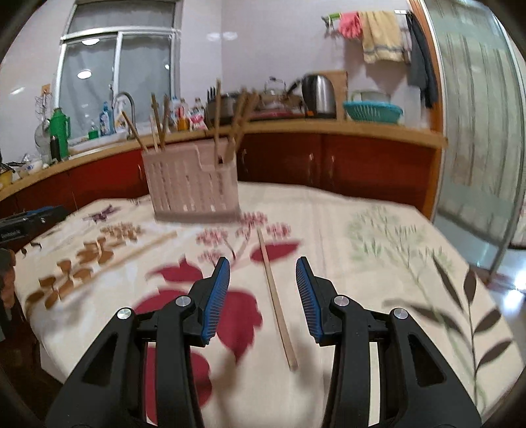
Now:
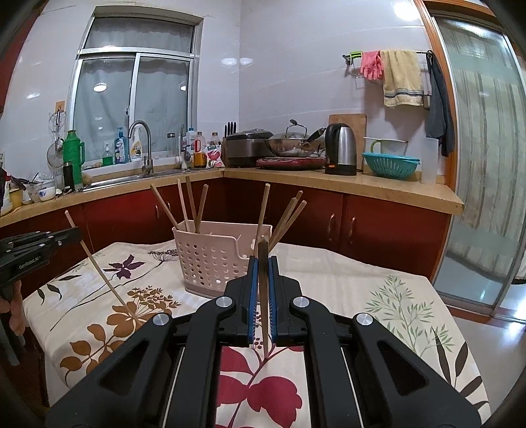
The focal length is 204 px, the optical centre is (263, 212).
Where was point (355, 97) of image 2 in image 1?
[335, 57]
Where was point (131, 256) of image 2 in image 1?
[110, 205]
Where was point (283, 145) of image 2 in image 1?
[263, 100]
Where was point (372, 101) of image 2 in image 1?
[353, 59]
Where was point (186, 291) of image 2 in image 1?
[155, 221]
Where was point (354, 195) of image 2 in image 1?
[331, 134]
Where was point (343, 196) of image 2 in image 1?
[321, 138]
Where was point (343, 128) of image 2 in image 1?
[320, 78]
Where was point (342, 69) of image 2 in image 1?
[322, 32]
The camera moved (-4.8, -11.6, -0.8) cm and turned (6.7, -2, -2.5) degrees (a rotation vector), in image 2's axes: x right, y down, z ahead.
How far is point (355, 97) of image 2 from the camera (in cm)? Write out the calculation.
Same point in image 1: (335, 57)
Lens distortion: too large to triangulate
Depth ≈ 101.5 cm
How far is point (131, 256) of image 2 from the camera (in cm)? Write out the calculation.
Same point in image 1: (110, 205)
Lens distortion: too large to triangulate
Depth ≈ 53.0 cm
